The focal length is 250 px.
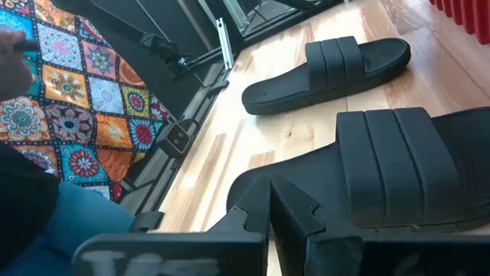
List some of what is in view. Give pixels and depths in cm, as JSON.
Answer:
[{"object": "slides", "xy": [398, 160], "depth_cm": 16.8}]

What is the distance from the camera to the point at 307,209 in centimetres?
7.1

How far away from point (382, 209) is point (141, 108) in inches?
98.69

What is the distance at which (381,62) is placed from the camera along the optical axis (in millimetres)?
311

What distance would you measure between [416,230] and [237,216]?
160 millimetres

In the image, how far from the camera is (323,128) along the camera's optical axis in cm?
30.4

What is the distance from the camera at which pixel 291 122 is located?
350mm

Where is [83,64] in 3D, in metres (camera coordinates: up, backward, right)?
(0.606, -2.005, -1.319)

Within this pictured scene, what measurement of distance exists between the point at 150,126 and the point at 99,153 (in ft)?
1.966

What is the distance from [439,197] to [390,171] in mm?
30

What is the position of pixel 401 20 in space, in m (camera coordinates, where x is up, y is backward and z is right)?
(0.194, -0.401, 0.254)

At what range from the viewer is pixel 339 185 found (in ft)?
0.679

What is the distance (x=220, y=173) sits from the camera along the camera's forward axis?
0.345 meters

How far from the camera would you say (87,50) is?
2063 mm

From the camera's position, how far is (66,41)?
6.319 ft

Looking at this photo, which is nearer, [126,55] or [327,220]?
[327,220]

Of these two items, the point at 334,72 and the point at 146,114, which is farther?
the point at 146,114

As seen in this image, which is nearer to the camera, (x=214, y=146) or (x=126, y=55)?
(x=214, y=146)
